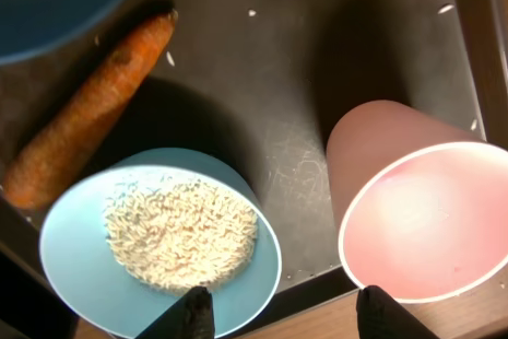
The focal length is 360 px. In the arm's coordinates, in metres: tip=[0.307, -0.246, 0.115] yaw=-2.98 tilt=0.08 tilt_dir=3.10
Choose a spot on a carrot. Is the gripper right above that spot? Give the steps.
Carrot: at (47, 165)
Spot straight below the gripper: (263, 141)
Gap right in the image ≈ -0.106 m
Gap up in the image ≈ 0.000 m
Image right, in the arm's axes = (cos(yaw), sin(yaw)) = (cos(-2.98), sin(-2.98)) = (-0.987, -0.161)
Image up, in the arm's axes = (-sin(yaw), cos(yaw)) = (0.161, -0.987)
Move = gap right · image right + gap up · image up = -0.106 · (-0.987, -0.161) + 0.000 · (0.161, -0.987) = (0.105, 0.017) m
Target = tip + move = (0.307, -0.246) + (0.105, 0.017) = (0.412, -0.229) m
Distance to move = √(0.105² + 0.017²) = 0.106 m
Lined up (within 0.02 m)? 0.106 ≥ 0.02, so no
